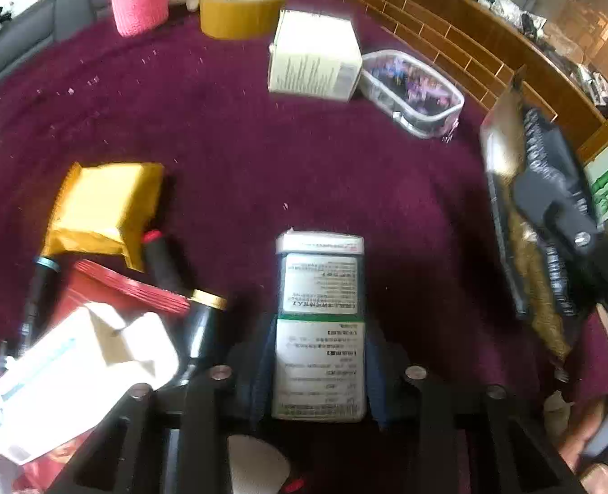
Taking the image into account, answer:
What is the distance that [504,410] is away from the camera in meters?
0.05

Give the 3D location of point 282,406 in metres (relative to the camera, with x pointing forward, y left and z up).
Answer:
(0.085, 0.008, -0.055)

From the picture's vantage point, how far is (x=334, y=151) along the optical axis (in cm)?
19.7

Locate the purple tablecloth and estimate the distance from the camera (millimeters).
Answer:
[246, 148], 187 millimeters

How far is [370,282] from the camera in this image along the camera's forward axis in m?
0.16

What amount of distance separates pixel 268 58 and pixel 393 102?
13.9cm

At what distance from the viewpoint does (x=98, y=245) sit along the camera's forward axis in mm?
131

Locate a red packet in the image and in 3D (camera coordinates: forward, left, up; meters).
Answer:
[119, 292], at (0.120, 0.097, -0.023)

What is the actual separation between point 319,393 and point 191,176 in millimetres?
154

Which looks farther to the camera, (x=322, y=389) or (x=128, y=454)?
(x=322, y=389)

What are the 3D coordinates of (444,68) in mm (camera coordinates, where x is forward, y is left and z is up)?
(653, -433, 561)

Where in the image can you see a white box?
[74,377]

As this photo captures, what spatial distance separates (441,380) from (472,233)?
155 mm

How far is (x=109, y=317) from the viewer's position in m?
0.09

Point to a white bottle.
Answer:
[255, 476]

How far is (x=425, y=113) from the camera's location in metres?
0.20

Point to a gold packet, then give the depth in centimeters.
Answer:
(106, 206), 12.7 centimeters

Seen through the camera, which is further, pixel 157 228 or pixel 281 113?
pixel 281 113

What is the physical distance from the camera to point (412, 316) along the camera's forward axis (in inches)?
6.12

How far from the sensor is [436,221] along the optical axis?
185 mm

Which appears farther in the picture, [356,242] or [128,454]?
[356,242]

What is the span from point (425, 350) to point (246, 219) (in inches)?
5.32
